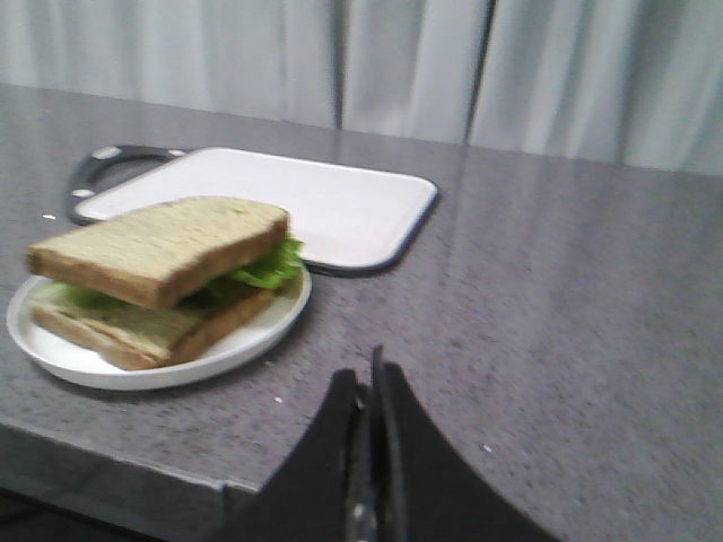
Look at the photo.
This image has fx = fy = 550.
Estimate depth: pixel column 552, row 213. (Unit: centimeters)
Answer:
57.0 cm
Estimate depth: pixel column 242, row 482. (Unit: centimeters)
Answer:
26.1 cm
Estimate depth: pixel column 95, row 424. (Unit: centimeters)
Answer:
29.0 cm
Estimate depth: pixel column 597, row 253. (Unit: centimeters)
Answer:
49.4 cm
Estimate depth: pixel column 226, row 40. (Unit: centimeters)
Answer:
83.4 cm
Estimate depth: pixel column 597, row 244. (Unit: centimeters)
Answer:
51.1 cm
